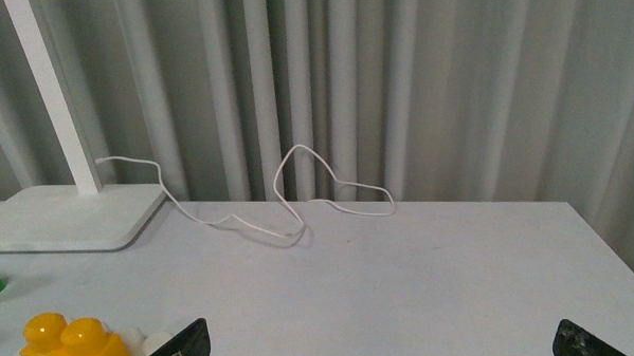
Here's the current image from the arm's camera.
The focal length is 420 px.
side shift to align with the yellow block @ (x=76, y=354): 18 centimetres to the left
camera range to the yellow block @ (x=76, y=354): 28 centimetres
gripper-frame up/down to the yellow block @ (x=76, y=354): 14 centimetres down
